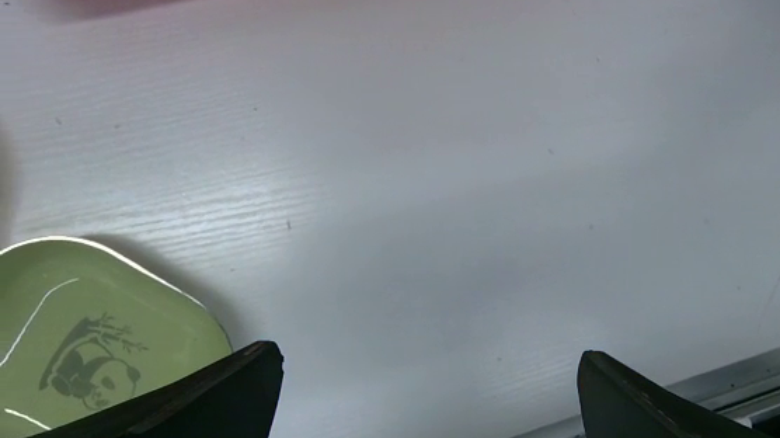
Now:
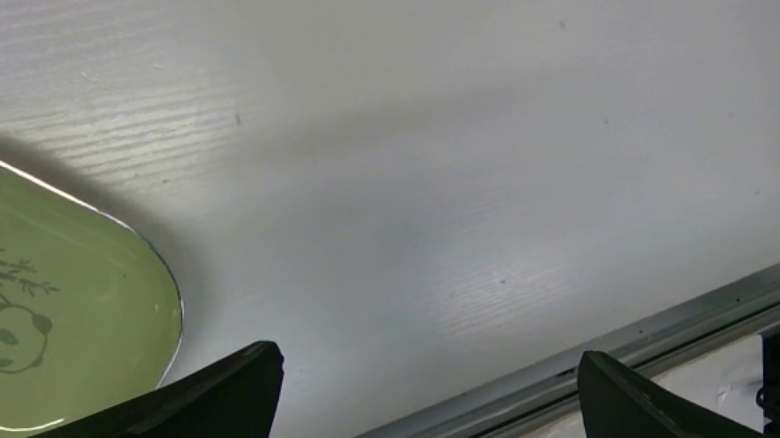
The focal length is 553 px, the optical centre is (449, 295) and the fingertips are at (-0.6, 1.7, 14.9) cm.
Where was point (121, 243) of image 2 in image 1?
[194, 315]
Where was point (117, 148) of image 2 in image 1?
[200, 245]
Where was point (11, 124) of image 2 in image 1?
[130, 229]
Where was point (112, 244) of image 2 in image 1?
[189, 317]
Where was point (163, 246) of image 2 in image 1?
[226, 319]
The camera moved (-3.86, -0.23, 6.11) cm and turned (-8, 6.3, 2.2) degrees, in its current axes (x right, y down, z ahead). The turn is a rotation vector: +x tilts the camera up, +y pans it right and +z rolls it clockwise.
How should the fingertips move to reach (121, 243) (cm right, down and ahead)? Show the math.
In image 1: (194, 315)
Lens distortion: small
With the camera's turn undone = (194, 315) rotated by (8, -6.3, -2.2) degrees = (114, 248)
Disparity in x = 114 - 121 = -7 px, too small to triangulate
Estimated depth ≈ 24.3 cm
Right of the camera ≈ -14.6 cm
Down from the camera ≈ -2.3 cm
Offset = (right, down, depth) - fingertips = (-14.6, -2.3, 24.3) - (-0.6, 1.7, 14.9) = (-14.0, -4.0, 9.4) cm
If I closed now, would that point be between the fingertips? no
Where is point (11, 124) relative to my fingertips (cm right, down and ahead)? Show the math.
In image 1: (130, 229)
Lens distortion: small
With the camera's turn undone = (130, 229) rotated by (8, -6.3, -2.2) degrees = (29, 156)
Disparity in y = 156 - 124 = 32 px
Pixels from centre = 156 - 295 = -139 px
Depth = (focal length · move down - pixels from centre · move ahead) / disparity = (553 · (-0.23) - (-139) · 6.11) / 32 = (-127.19 - (-849.29)) / 32 = 722.1 / 32 = 22.6 cm
Right of the camera ≈ -18.1 cm
Down from the camera ≈ -7.1 cm
Offset = (right, down, depth) - fingertips = (-18.1, -7.1, 22.6) - (-0.6, 1.7, 14.9) = (-17.5, -8.8, 7.7) cm
If I closed now, would that point be between the fingertips? no
